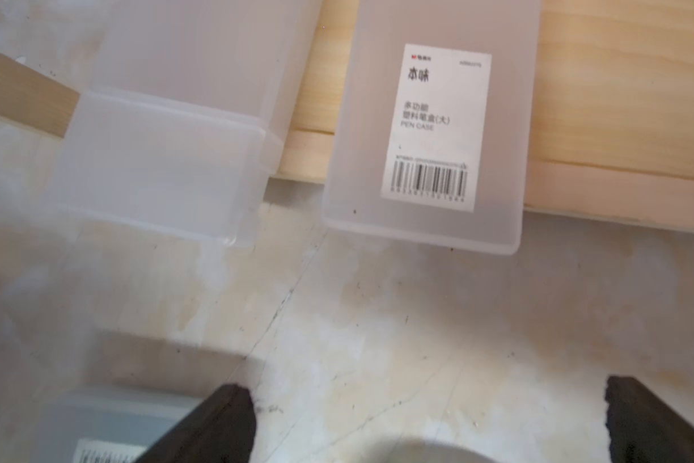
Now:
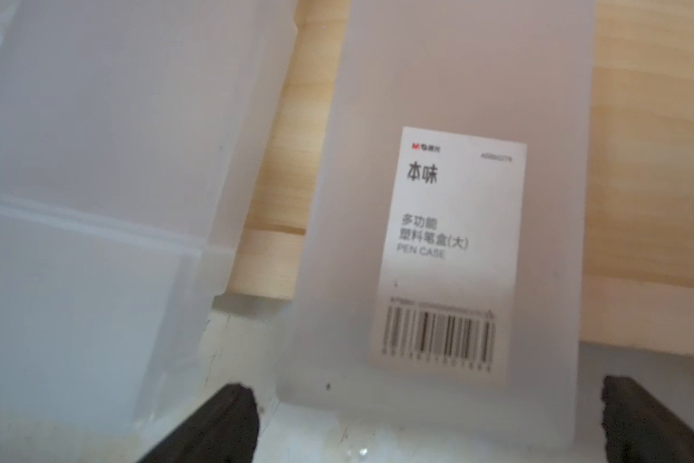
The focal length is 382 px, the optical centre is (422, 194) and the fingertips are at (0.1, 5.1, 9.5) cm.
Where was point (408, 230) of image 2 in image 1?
[408, 112]
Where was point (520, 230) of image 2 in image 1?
[486, 112]
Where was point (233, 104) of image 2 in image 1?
[284, 32]
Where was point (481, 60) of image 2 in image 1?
out of view
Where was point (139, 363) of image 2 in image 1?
[225, 201]
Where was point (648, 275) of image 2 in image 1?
[587, 163]
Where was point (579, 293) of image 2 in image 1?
[526, 155]
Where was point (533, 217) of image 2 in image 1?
[495, 104]
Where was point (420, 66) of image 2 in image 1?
[418, 2]
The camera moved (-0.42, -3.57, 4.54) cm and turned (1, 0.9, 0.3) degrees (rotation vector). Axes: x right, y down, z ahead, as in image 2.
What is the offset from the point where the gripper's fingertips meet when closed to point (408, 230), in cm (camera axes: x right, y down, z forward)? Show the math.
Same point in image 1: (408, 112)
Lens distortion: small, but non-square pixels can throw off triangulation
Depth ≈ 10.1 cm
Right of the camera = (x - centre x) · depth / focal length = (408 - 422) · 10.1 / 382 = -0.4 cm
Down from the camera = (y - centre y) · depth / focal length = (230 - 194) · 10.1 / 382 = 1.0 cm
Offset = (right, down, depth) - fingertips = (-0.4, 1.0, 10.1) - (0.1, 5.1, 9.5) = (-0.5, -4.1, 0.6) cm
Is that point where the fingertips would close? no
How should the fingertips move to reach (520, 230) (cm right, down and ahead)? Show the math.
Same point in image 1: (486, 112)
Lens distortion: small, but non-square pixels can throw off triangulation
Depth ≈ 10.2 cm
Right of the camera = (x - centre x) · depth / focal length = (520 - 422) · 10.2 / 382 = 2.6 cm
Down from the camera = (y - centre y) · depth / focal length = (230 - 194) · 10.2 / 382 = 1.0 cm
Offset = (right, down, depth) - fingertips = (2.6, 1.0, 10.2) - (0.1, 5.1, 9.5) = (2.5, -4.1, 0.7) cm
Is that point where the fingertips would close? no
